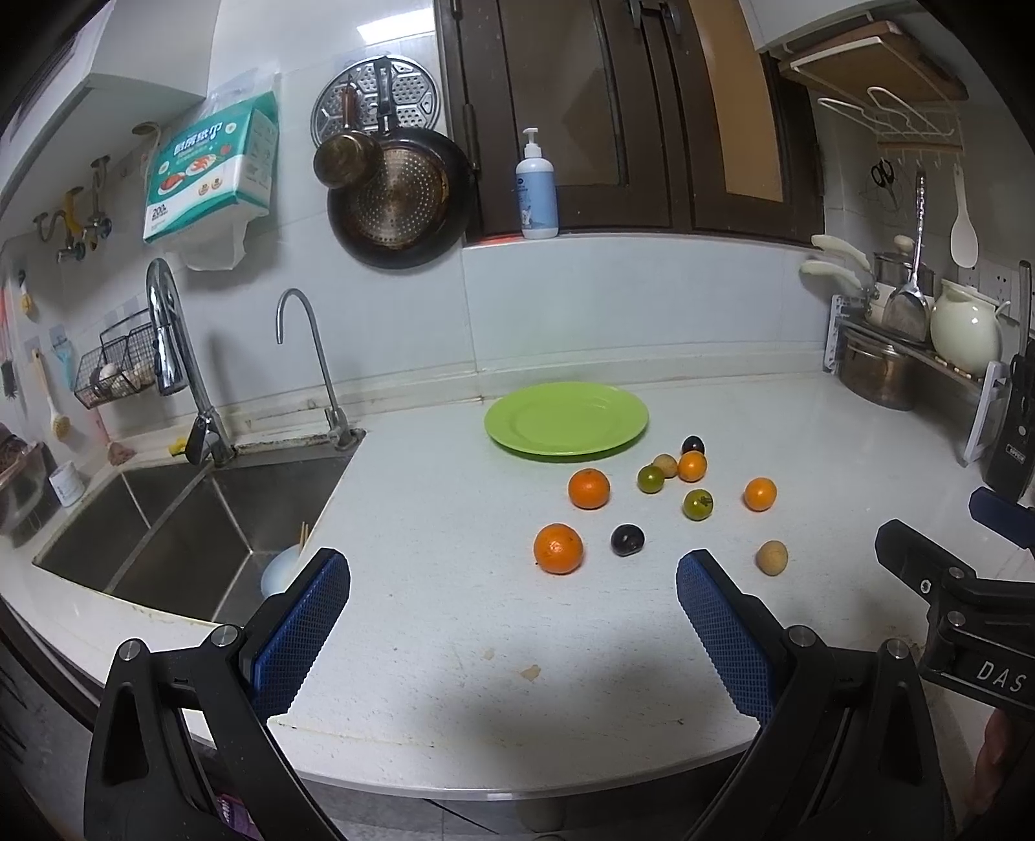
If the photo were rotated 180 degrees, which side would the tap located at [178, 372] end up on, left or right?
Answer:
right
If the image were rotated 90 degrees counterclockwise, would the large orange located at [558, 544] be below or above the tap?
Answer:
above
